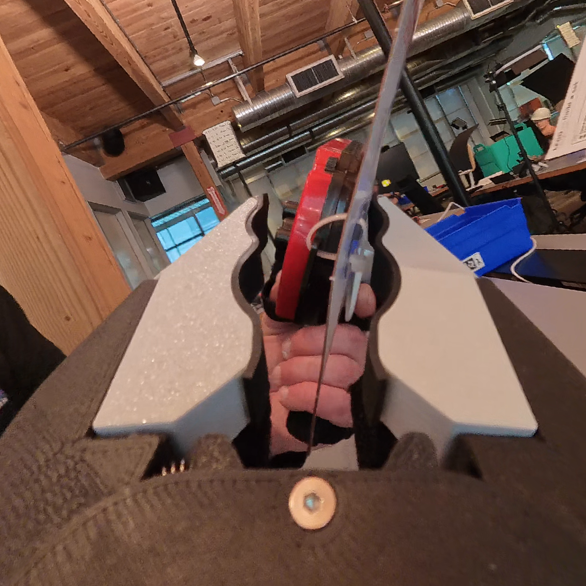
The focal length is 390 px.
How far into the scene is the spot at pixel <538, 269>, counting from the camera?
Roughly 625 mm.
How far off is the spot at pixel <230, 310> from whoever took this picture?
Close to 86 mm.
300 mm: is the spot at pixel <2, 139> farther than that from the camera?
yep
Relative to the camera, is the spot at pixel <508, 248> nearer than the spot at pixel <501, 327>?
nope
